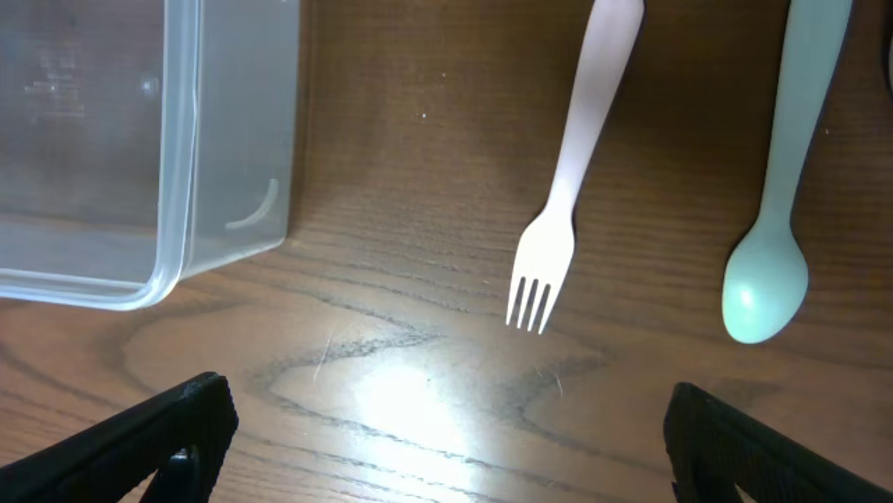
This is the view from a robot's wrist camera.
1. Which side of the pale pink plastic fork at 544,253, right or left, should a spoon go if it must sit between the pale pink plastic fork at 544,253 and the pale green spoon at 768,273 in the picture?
Right.
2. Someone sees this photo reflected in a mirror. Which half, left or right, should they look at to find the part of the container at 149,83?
Right.
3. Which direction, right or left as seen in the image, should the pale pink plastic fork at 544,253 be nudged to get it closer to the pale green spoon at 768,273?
Right.
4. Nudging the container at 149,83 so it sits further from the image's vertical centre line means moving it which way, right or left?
Left.
